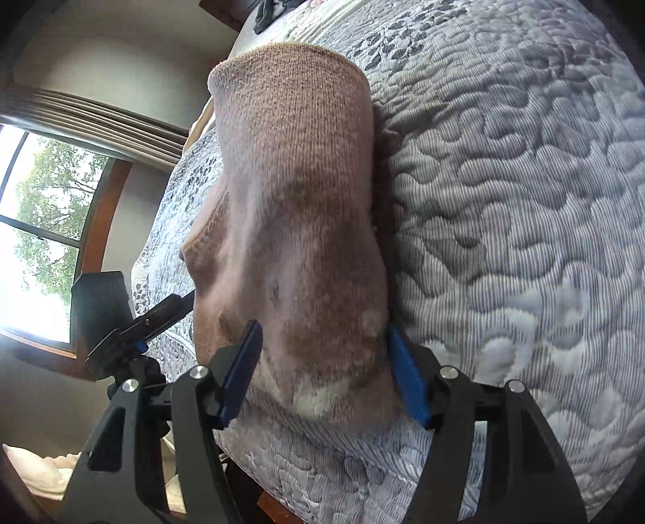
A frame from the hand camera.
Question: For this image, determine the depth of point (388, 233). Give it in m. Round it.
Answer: Roughly 0.15 m.

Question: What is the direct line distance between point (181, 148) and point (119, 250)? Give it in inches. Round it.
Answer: Close to 30 in.

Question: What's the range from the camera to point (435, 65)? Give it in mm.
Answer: I'd say 136 mm.

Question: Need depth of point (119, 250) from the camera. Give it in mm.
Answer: 1149 mm.

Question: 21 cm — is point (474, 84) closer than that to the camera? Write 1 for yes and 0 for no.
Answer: 1

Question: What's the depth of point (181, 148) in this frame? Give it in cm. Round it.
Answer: Looks like 128 cm.

